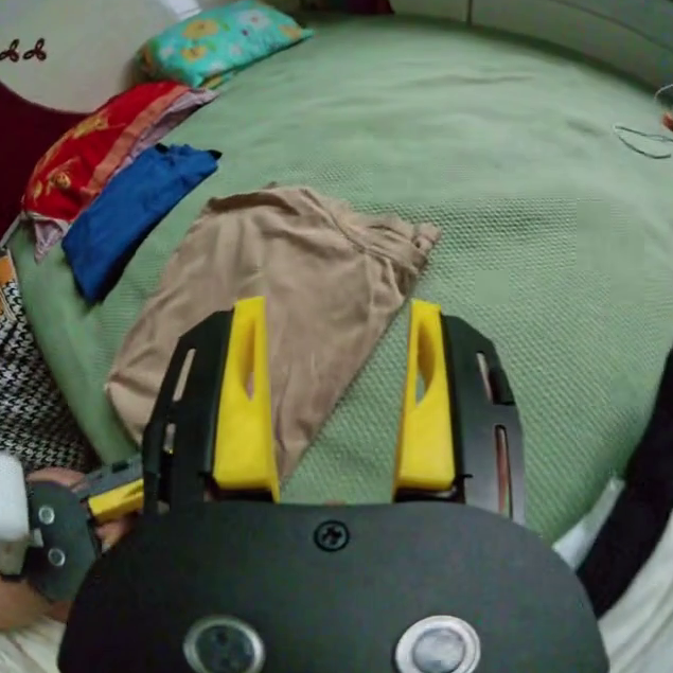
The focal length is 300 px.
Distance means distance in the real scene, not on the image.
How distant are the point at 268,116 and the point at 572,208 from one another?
0.598 meters

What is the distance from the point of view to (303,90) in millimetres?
543

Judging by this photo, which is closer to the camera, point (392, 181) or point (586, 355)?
point (586, 355)

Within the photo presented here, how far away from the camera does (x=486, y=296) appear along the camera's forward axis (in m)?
0.284

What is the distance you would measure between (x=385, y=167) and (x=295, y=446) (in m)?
0.377

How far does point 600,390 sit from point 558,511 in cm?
12.1

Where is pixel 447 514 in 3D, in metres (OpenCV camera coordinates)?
(0.021, 0.035, 0.050)

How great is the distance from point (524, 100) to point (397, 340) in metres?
0.633

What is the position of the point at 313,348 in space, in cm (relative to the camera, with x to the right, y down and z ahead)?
(-2.3, 1.1, 28.6)

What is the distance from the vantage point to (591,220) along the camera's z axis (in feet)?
0.936

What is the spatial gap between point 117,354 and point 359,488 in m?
0.346

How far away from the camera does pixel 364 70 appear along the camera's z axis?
1.799ft

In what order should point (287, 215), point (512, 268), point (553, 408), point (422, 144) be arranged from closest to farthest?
point (553, 408)
point (512, 268)
point (287, 215)
point (422, 144)

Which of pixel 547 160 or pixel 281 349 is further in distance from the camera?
pixel 547 160

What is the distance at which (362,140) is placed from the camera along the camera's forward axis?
16.28 inches

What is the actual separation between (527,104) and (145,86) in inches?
41.84

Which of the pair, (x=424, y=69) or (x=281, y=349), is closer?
(x=281, y=349)

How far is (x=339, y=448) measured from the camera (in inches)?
10.41

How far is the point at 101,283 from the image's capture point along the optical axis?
0.401 m

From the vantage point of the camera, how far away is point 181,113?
60.2cm

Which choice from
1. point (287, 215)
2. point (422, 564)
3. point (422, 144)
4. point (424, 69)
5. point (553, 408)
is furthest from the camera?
point (424, 69)

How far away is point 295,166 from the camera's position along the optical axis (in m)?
0.412

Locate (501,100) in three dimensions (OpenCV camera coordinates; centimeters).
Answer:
(35.0, -48.9, 43.5)
